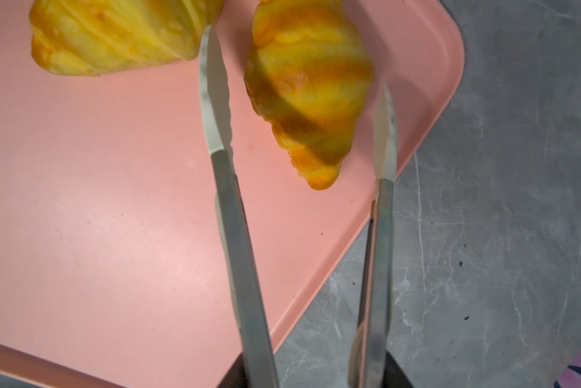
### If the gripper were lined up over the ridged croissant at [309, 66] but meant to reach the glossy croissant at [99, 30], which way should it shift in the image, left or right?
Left

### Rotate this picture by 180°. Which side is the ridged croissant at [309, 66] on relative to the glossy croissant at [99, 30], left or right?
Left

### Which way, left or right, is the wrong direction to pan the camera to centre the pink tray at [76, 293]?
Right

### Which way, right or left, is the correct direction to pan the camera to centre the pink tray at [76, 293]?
Left

